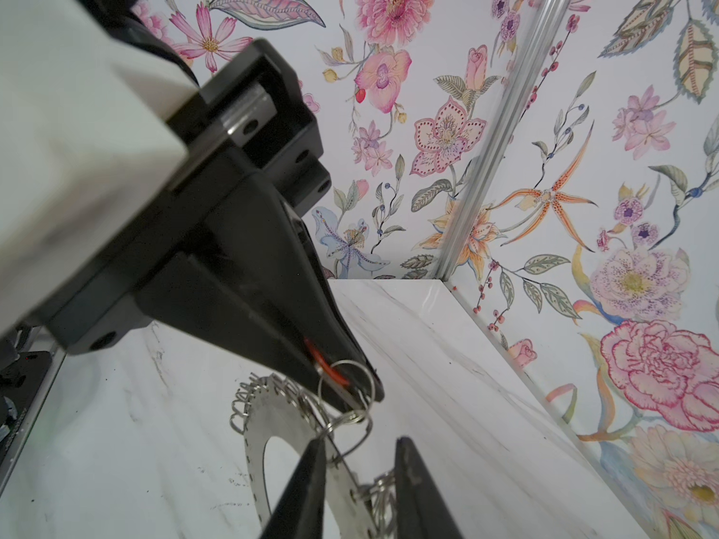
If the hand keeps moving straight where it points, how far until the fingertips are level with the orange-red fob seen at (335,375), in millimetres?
Looks like 16 millimetres.
